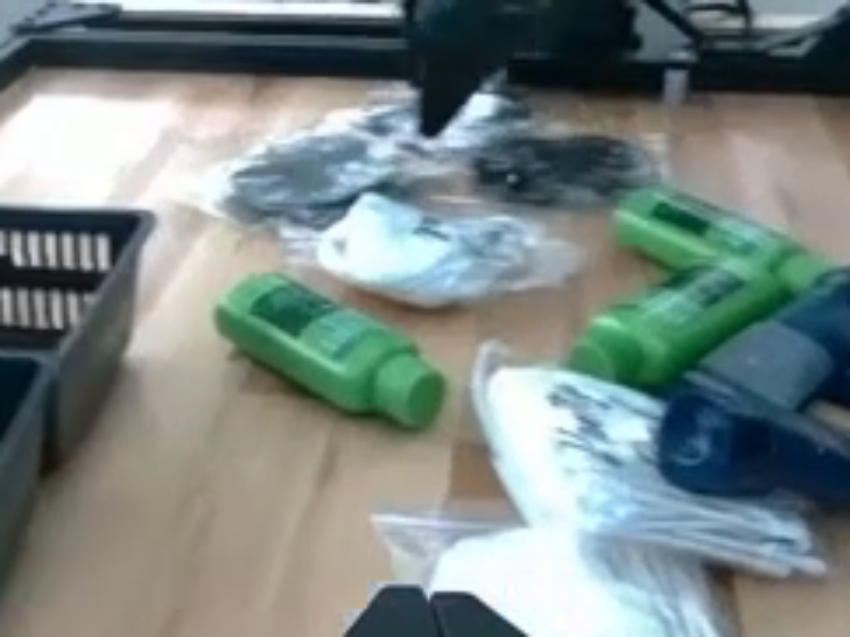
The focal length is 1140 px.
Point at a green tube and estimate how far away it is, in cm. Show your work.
Location: (348, 355)
Opposite edges: (311, 390), (352, 309)
Span in the image = √((352 − 311)² + (390 − 309)²) = 91 px
Physical span ≈ 3.5 cm
Depth = focal length × physical span / span in the image = 1140 × 3.5 / 91 = 43.8 cm
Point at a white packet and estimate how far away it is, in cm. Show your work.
Location: (571, 425)
Opposite edges: (481, 421), (814, 538)
Span in the image = √((814 − 481)² + (538 − 421)²) = 353 px
Physical span ≈ 10.6 cm
Depth = focal length × physical span / span in the image = 1140 × 10.6 / 353 = 34.2 cm
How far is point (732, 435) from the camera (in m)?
0.331
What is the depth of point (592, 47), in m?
0.701
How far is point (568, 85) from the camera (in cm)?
71.7
